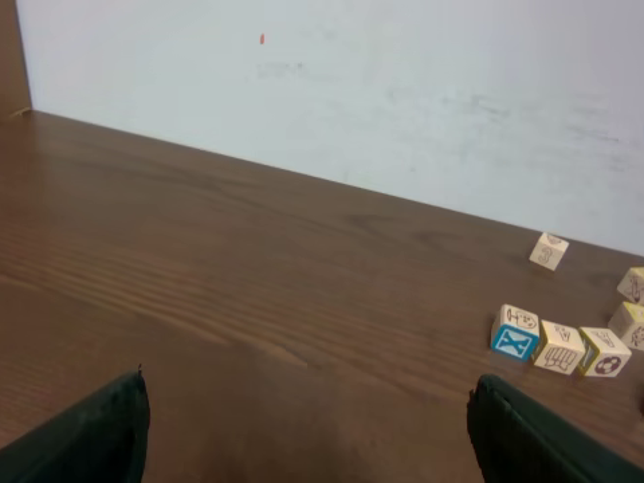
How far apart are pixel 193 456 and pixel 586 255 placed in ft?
1.741

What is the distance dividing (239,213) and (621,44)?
0.465 meters

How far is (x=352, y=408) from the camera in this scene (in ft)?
0.985

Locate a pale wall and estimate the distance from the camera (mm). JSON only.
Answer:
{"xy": [415, 81], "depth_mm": 540}

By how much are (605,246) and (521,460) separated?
0.625m

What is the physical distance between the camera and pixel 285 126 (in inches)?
23.50

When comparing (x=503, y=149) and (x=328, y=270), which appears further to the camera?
(x=503, y=149)

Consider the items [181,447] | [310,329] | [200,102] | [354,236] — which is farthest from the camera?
[200,102]

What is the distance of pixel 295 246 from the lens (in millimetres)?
461

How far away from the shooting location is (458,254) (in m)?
0.508

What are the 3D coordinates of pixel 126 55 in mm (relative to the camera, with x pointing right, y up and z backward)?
(-269, 256, -589)

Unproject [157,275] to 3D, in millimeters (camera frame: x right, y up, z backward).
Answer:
(-145, -30, -381)

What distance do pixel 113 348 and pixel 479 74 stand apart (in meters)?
0.488

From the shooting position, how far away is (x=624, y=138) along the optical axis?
0.528 m

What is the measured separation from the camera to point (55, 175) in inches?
19.73

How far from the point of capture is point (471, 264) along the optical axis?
1.616 feet

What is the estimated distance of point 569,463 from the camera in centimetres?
6.2

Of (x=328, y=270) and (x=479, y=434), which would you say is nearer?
(x=479, y=434)
